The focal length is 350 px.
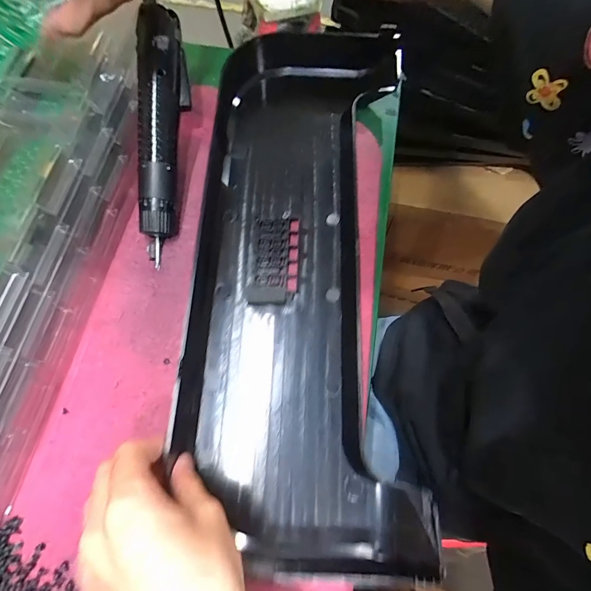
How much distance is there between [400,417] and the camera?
429 millimetres

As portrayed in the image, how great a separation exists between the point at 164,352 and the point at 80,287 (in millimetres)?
101

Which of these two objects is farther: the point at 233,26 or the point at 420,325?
the point at 233,26

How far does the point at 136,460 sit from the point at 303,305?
174 millimetres

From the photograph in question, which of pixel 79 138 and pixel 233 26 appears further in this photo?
pixel 233 26

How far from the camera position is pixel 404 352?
1.456ft

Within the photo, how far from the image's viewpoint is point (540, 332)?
326mm

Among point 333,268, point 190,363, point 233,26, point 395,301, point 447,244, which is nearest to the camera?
point 190,363

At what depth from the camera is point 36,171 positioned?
0.959 feet

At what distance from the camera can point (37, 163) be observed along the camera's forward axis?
0.297m

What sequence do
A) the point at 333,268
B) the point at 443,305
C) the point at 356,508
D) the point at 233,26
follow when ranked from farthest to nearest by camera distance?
the point at 233,26, the point at 443,305, the point at 333,268, the point at 356,508

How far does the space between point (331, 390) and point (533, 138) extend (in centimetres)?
26.6

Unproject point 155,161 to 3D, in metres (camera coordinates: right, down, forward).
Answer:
(-0.125, -0.119, 0.323)

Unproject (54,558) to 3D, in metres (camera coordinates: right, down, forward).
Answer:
(-0.173, 0.190, 0.250)

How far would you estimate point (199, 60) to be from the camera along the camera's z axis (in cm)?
43.3

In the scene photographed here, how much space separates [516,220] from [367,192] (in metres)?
0.143

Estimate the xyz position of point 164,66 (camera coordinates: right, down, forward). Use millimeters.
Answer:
(-114, -200, 321)

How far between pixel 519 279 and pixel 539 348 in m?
0.068

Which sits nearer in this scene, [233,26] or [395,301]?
[395,301]

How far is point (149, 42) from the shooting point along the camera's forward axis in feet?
1.039

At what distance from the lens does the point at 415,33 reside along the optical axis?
386 mm

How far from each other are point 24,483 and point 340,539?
0.242 m

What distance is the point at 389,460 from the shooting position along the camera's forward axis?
1.345 ft
